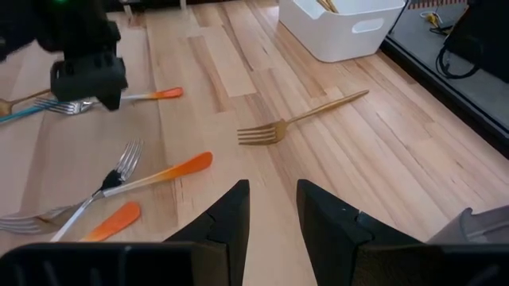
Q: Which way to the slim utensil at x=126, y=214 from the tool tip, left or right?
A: left
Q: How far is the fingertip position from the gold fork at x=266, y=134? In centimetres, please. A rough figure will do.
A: 20 centimetres
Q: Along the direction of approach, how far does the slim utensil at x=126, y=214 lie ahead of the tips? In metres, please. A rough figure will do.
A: 0.11 metres
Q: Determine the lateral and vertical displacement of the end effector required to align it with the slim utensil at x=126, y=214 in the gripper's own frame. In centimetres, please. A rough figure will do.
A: left: 13 centimetres, down: 9 centimetres
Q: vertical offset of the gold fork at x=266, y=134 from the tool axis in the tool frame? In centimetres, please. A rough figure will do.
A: down: 4 centimetres
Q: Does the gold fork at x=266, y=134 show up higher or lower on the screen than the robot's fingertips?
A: higher
